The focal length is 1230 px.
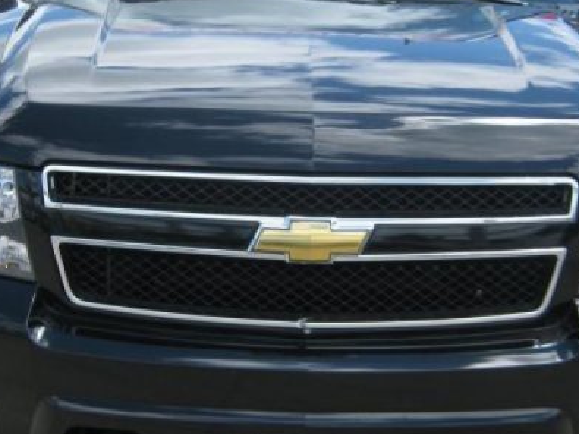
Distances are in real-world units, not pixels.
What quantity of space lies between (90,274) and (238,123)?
47 cm

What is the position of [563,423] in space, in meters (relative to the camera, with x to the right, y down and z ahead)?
(0.60, 0.45, 2.69)

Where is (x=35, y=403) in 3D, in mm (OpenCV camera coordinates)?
(-552, 407, 2684)

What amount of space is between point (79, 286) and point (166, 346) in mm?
247

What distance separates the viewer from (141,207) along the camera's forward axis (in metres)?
2.66

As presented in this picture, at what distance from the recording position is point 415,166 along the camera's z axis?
265 cm

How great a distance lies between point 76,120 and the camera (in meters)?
2.72

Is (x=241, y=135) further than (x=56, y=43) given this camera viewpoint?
No

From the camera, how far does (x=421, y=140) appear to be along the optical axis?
106 inches

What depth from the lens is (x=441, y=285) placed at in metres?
2.72

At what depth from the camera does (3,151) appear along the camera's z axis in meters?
2.74

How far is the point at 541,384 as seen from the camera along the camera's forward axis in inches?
105

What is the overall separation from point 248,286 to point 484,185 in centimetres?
56

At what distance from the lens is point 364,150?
266 cm

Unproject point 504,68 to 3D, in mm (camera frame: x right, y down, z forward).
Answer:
(535, -370, 3050)

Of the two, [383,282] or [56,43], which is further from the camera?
[56,43]

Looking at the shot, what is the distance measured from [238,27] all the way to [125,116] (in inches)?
27.6

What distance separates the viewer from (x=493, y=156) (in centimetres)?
268

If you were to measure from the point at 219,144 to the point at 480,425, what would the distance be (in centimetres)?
82

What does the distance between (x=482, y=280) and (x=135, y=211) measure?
781 mm
